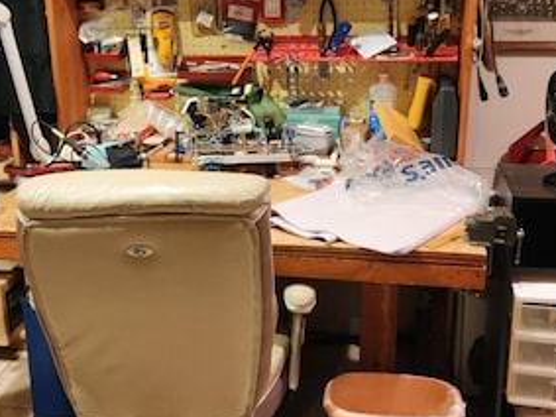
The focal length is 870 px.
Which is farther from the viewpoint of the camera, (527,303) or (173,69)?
(173,69)

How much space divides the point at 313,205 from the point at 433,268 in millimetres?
394

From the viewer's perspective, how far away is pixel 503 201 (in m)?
2.33

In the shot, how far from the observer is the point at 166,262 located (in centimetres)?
171

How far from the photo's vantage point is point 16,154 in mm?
3078

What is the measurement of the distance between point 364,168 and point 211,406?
3.08ft

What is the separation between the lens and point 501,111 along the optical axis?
304 centimetres

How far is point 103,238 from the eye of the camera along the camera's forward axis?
1.68 m

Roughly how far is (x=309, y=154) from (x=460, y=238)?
2.35 feet

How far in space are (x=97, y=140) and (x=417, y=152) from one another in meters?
1.01

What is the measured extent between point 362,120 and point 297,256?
0.85 meters

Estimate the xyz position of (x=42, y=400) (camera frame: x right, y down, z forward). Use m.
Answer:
(-0.73, 0.59, 2.68)

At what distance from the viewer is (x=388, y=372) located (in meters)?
2.45

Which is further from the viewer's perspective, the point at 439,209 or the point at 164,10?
the point at 164,10

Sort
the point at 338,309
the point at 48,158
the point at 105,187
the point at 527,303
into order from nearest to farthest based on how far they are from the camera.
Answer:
1. the point at 105,187
2. the point at 527,303
3. the point at 48,158
4. the point at 338,309

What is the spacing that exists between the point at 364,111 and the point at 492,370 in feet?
3.16

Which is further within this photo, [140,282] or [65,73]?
[65,73]

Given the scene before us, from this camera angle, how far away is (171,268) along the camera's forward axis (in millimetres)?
1719

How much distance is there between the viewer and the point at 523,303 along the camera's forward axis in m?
2.23

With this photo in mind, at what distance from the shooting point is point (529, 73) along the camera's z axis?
2983 mm

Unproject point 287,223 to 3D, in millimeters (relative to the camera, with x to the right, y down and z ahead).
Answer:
(24, 38, 2252)

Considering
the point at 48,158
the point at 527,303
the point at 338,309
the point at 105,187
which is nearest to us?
the point at 105,187

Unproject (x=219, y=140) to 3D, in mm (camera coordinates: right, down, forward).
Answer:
(-185, -211, 2714)
